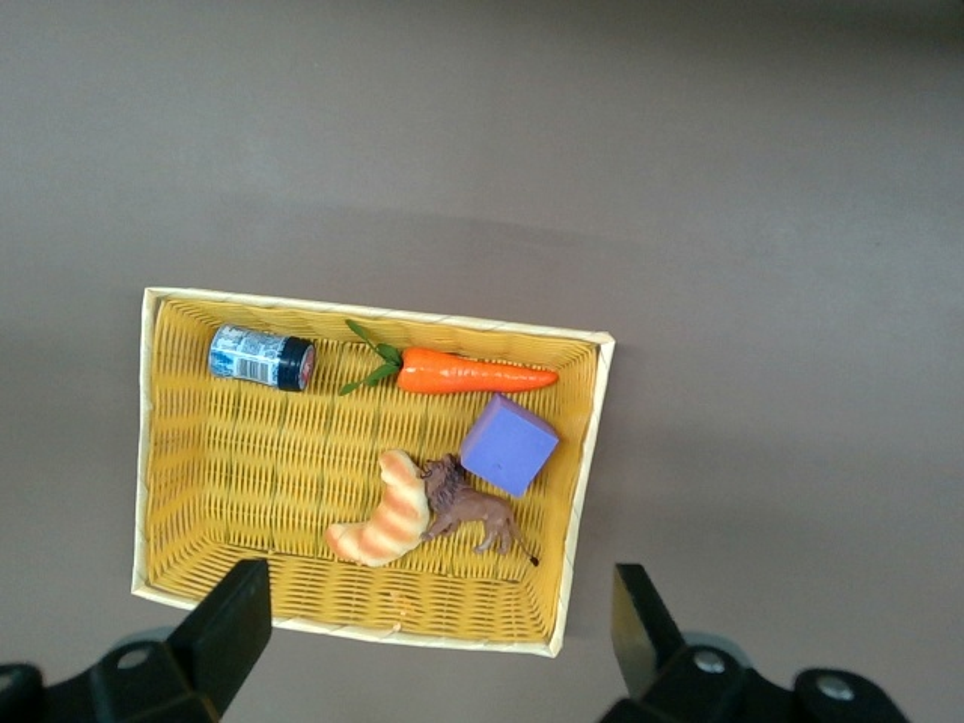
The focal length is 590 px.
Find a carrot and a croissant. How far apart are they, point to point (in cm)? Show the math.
Carrot: at (427, 369), depth ≈ 50.9 cm
Croissant: at (380, 541), depth ≈ 53.0 cm
Gap across the image ≈ 16.3 cm
Depth gap = 53.0 − 50.9 = 2.1 cm
Total distance = √(gap across the image² + depth gap²) = √(16.3² + 2.1²) = 16.4 cm
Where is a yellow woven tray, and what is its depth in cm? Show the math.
Location: (249, 466)
Edges: (140, 449), (583, 496)
Apparent size = √((583 − 140)² + (496 − 449)²) = 445 px
Physical size ≈ 38.2 cm
Depth = focal length × physical size / apparent size = 590 × 38.2 / 445 = 50.6 cm
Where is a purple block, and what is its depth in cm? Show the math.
Location: (509, 443)
Edges: (485, 479), (530, 412)
Apparent size = √((530 − 485)² + (479 − 412)²) = 81 px
Physical size ≈ 6.9 cm
Depth = focal length × physical size / apparent size = 590 × 6.9 / 81 = 50.3 cm
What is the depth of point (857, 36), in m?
0.507
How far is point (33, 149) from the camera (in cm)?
52.5
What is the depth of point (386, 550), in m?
0.531
